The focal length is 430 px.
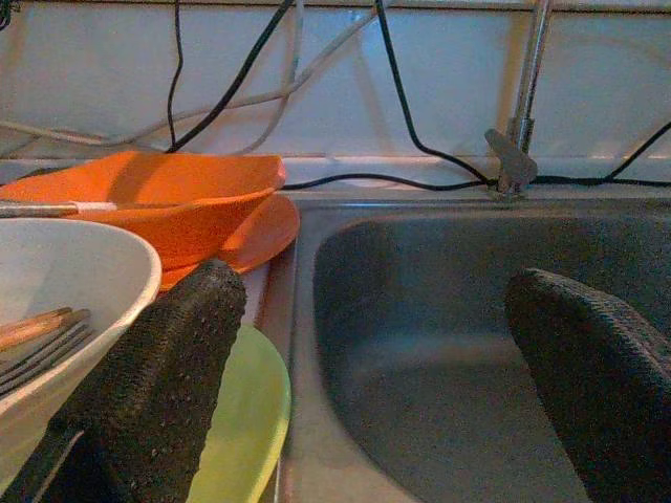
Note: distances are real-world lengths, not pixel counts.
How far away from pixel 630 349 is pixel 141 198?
0.377 metres

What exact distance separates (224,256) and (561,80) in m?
0.427

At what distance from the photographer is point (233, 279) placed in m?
0.098

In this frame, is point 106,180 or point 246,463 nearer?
point 246,463

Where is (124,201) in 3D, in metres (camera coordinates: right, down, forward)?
(-0.185, -0.043, 0.360)

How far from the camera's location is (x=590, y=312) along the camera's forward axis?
0.074m

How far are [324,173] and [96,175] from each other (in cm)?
24.0

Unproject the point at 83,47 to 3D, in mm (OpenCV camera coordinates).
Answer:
(-265, -211, 432)

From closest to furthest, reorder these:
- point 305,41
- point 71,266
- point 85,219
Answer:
point 71,266, point 85,219, point 305,41

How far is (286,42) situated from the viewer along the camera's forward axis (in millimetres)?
433

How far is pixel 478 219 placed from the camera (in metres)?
0.446

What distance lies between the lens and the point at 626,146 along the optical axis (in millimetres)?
522

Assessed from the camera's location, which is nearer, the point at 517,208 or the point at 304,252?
the point at 304,252

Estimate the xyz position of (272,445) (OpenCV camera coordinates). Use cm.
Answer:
(-2.3, 6.5, 14.3)

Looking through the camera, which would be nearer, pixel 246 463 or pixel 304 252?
pixel 246 463

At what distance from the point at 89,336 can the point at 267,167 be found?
22.3 cm

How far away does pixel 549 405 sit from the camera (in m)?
0.085

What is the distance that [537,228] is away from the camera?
452 mm

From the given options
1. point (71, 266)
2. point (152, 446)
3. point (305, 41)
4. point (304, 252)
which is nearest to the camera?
point (152, 446)

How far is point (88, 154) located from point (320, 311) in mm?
361

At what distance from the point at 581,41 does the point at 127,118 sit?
505mm

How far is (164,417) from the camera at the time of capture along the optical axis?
2.53 inches

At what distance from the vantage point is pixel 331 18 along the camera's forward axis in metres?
0.429
